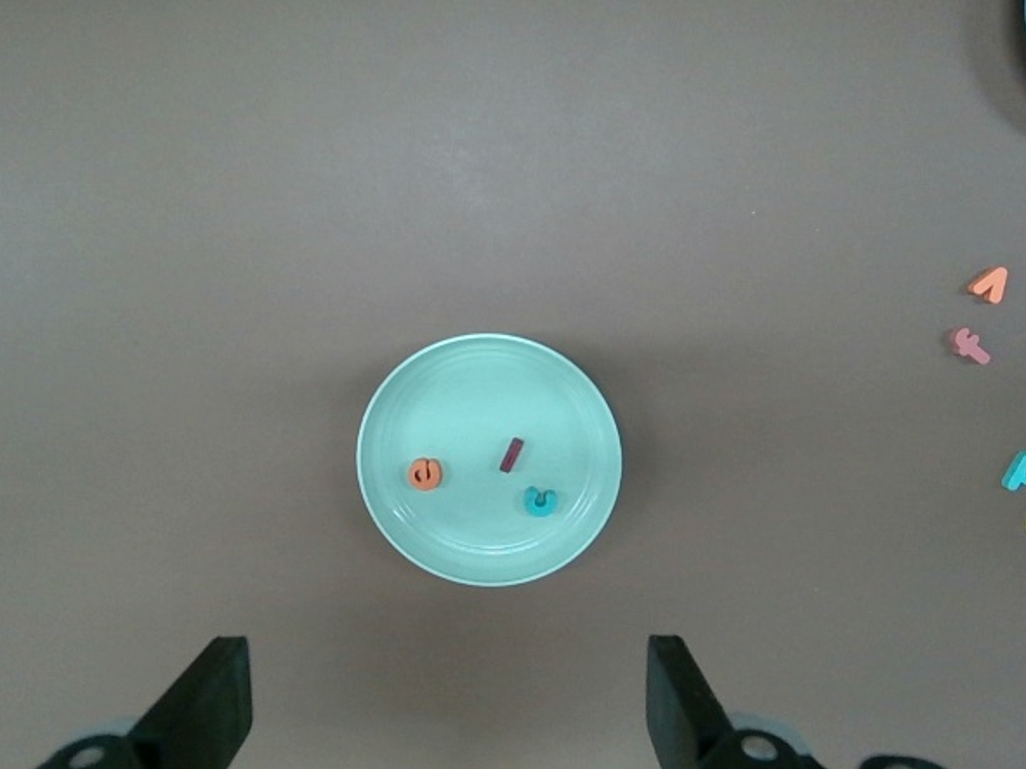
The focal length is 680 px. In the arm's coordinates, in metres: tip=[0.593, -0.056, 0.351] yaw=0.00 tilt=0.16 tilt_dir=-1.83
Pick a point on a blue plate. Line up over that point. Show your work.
Blue plate: at (474, 393)
Going straight down, the gripper lands at: (498, 366)
Error right in the picture ≈ -0.018 m
Error up in the picture ≈ -0.021 m
Picture right, in the arm's axes = (cos(yaw), sin(yaw)) = (cos(0.00), sin(0.00)) = (1.000, 0.000)
Picture up, in the arm's axes = (-sin(yaw), cos(yaw)) = (0.000, 1.000)
Move = error right · picture right + error up · picture up = -0.018 · (1.000, 0.000) + (-0.021) · (0.000, 1.000) = (-0.018, -0.021) m
New position = tip + move = (0.593, -0.056) + (-0.018, -0.021) = (0.575, -0.077) m
Distance to move = √((-0.018)² + (-0.021)²) = 0.028 m
Lined up to begin with (within 0.02 m)? 0.028 ≥ 0.02, so no
